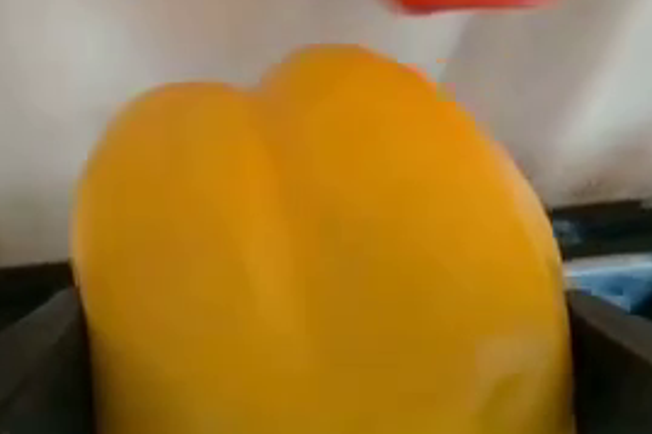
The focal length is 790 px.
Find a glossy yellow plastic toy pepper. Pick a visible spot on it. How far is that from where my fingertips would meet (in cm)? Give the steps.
Where the fingertips would meet: pixel (331, 329), depth ~ 10.9 cm
Glossy yellow plastic toy pepper: pixel (313, 299), depth ~ 8.6 cm
Forward = object depth - fingertip depth = 8.6 - 10.9 = -2.3 cm
Right of the fingertips ~ -0.4 cm
Down from the fingertips ~ -0.7 cm
Distance = sqrt(forward**2 + right**2 + down**2) = sqrt((-2.3)**2 + (-0.4)**2 + (-0.7)**2) = 2.4 cm
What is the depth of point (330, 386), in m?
0.084
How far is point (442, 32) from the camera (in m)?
0.174
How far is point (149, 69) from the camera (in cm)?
16.6
